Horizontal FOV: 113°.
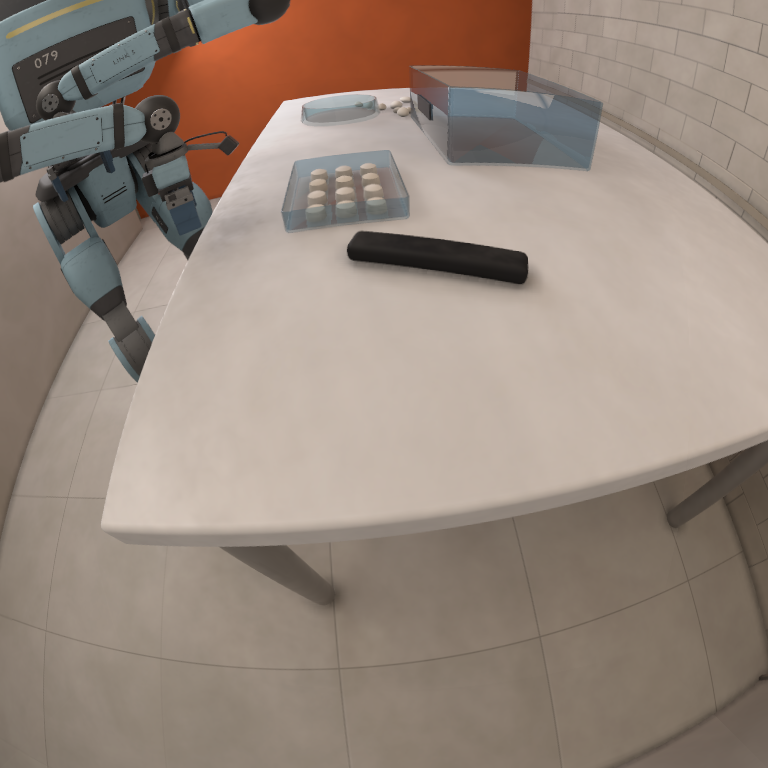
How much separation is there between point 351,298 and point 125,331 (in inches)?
28.57

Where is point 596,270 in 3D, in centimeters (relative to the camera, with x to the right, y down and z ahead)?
(30.4, -16.3, 48.6)

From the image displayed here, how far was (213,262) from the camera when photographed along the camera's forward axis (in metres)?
0.544

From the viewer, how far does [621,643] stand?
0.798 m

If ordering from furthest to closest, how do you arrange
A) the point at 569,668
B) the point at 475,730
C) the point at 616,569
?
the point at 616,569 → the point at 569,668 → the point at 475,730

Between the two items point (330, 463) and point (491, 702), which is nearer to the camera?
point (330, 463)

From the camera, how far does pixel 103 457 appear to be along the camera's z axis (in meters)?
1.272

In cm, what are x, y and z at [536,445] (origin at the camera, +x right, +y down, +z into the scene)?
(13.6, 5.5, 32.6)

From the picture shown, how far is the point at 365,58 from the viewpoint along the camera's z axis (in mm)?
2005

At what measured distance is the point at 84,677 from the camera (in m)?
0.740

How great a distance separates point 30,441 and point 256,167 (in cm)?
169.4

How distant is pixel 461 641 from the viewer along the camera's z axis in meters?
0.873

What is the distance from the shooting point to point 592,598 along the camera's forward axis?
90.0cm

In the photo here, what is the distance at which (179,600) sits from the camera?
3.119 feet

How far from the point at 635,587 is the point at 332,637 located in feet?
2.959

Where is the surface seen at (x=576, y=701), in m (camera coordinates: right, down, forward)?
(0.522, 0.860, 0.717)

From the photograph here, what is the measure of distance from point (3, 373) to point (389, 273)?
6.231 ft

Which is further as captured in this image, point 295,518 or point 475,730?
point 475,730

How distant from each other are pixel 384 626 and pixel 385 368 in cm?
85.0

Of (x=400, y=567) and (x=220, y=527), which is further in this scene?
(x=400, y=567)

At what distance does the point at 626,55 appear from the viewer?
1013 millimetres

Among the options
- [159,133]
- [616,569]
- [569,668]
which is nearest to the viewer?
[159,133]

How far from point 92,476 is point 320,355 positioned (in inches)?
55.76
